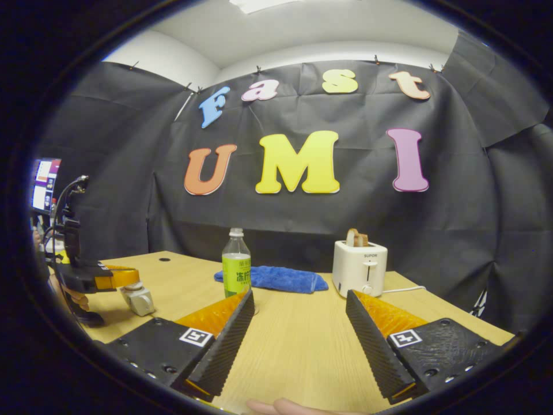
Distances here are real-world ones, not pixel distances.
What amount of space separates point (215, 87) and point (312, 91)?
0.872 metres

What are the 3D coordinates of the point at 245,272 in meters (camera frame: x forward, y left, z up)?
(0.363, 0.070, -0.155)

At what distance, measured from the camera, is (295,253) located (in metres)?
0.726

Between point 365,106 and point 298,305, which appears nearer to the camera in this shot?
point 298,305

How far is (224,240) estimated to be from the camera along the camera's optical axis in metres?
0.840

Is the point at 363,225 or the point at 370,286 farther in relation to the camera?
the point at 363,225

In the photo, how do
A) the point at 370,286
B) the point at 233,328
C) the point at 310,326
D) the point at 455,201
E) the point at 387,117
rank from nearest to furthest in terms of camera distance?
the point at 233,328 < the point at 310,326 < the point at 370,286 < the point at 455,201 < the point at 387,117

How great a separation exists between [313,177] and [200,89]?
4.852 feet

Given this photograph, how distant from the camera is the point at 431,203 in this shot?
51.2 centimetres

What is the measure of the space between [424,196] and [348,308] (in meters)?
0.657

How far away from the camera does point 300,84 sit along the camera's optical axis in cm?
84.6

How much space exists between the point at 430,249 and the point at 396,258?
151mm

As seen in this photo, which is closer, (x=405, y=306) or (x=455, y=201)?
(x=405, y=306)

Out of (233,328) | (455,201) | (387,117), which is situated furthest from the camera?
(387,117)

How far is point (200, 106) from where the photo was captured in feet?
3.693

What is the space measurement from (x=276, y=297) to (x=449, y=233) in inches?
27.09

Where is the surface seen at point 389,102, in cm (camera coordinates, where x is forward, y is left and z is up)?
(62.7, -52.0, 59.7)

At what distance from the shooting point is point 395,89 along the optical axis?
2.004 ft

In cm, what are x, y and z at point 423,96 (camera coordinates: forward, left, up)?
(52.9, -71.2, 67.4)

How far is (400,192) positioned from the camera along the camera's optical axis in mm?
572

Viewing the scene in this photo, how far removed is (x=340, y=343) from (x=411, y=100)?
1.110 metres

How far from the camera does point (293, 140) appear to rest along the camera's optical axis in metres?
0.800

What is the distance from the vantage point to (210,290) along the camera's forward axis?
0.473 metres
